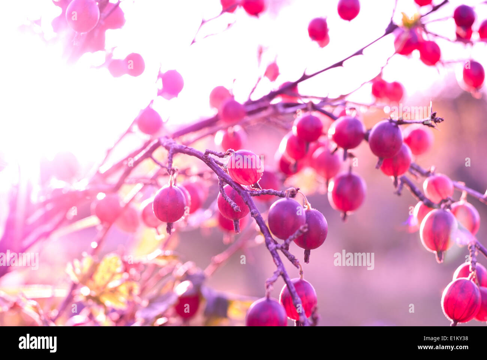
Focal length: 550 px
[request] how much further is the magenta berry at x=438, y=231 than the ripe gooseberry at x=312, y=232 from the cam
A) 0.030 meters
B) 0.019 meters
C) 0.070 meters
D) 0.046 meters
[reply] D) 0.046 meters
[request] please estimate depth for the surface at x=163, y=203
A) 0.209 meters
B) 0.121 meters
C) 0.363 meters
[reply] A) 0.209 meters
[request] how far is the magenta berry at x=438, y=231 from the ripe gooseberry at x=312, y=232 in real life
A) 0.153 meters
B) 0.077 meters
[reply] B) 0.077 meters
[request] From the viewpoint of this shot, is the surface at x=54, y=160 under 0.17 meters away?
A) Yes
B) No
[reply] B) No
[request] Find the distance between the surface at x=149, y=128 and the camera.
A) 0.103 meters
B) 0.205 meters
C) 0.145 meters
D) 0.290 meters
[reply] D) 0.290 meters
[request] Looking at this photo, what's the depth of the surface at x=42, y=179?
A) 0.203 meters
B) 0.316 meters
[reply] B) 0.316 meters
